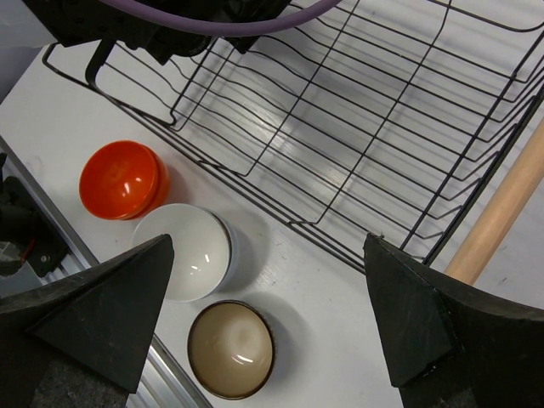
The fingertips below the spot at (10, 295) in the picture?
No.
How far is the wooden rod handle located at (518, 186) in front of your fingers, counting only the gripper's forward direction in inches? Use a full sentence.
The axial distance from the jaws to the wooden rod handle is 2.5 inches.
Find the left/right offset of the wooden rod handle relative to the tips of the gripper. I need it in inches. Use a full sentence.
The horizontal offset in the image from the tool tip to the wooden rod handle is 6.2 inches to the right.
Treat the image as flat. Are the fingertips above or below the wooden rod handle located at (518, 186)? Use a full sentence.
In the image, the fingertips are below the wooden rod handle located at (518, 186).
